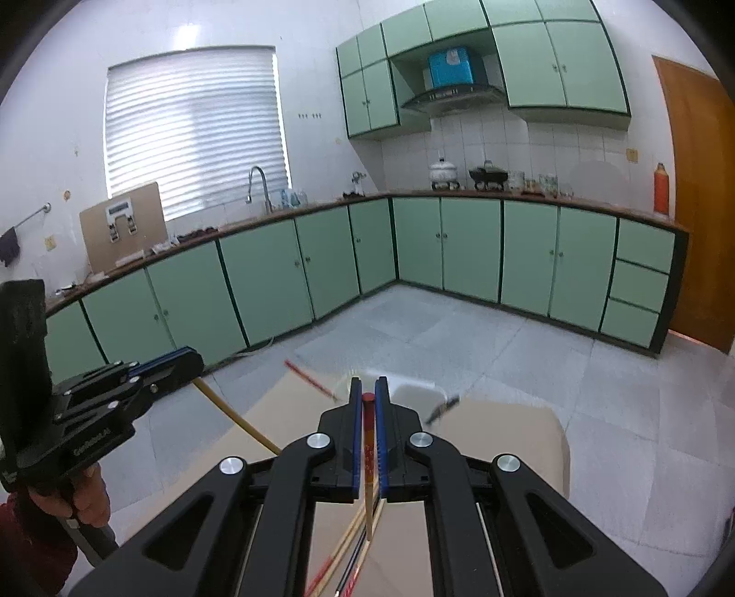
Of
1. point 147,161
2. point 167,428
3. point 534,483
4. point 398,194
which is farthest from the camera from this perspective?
point 398,194

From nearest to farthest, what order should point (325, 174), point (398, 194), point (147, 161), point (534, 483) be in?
point (534, 483), point (147, 161), point (398, 194), point (325, 174)

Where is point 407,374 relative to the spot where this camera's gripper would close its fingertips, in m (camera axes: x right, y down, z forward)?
(0.194, 0.263, 1.215)

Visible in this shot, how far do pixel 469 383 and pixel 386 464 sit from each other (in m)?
1.26

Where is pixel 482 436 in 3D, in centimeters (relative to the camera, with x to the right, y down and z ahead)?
(18.8, 20.3, 40.3)

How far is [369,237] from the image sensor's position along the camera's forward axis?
2.08 metres

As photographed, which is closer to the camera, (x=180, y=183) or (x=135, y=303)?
(x=135, y=303)

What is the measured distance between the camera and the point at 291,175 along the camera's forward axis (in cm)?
204.0

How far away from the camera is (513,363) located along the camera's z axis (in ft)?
4.24

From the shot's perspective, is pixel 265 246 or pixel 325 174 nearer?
pixel 265 246

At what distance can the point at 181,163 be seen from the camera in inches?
56.78

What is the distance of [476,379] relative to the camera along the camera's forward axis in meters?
1.24

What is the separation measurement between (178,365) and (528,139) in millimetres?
2324

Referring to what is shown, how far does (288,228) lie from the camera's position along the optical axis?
62.27 inches

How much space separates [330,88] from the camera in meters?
1.97

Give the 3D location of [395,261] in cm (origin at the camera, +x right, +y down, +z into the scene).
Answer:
(23.7, -43.8, 235.4)

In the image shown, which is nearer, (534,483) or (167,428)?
(534,483)

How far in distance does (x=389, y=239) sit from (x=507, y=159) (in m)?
1.18

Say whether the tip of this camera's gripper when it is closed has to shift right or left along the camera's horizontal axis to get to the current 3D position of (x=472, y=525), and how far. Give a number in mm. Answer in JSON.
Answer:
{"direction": "right", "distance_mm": 23}

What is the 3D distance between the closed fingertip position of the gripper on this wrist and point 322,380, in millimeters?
486

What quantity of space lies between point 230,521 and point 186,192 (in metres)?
2.12

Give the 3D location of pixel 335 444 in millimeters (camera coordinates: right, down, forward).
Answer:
(-10, 41, 82)

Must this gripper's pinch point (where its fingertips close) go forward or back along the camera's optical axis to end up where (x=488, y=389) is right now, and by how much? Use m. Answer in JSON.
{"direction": "forward", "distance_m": 1.029}

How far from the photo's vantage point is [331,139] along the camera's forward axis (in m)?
2.18

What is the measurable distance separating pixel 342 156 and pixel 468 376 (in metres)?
2.14

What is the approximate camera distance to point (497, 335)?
1533mm

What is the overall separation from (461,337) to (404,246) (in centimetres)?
97.6
